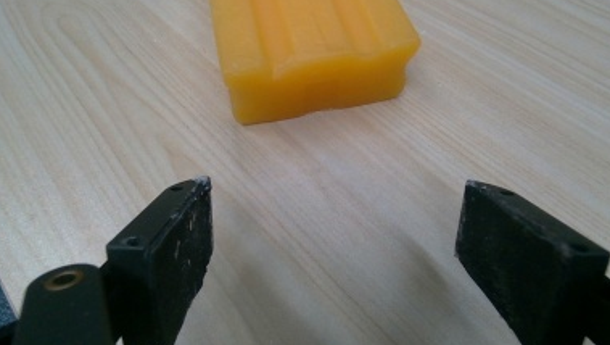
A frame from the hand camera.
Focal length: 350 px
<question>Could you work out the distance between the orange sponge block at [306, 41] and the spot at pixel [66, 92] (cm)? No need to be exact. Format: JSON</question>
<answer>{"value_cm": 11}</answer>
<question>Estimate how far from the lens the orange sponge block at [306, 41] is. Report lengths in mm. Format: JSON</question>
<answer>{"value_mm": 123}</answer>
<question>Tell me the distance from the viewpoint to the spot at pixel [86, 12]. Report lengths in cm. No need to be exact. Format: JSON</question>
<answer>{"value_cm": 18}</answer>
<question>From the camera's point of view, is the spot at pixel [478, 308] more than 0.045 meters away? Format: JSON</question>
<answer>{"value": true}</answer>
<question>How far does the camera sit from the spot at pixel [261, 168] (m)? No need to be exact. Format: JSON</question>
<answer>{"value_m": 0.13}</answer>
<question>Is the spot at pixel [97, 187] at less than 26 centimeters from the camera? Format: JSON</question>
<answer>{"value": true}</answer>
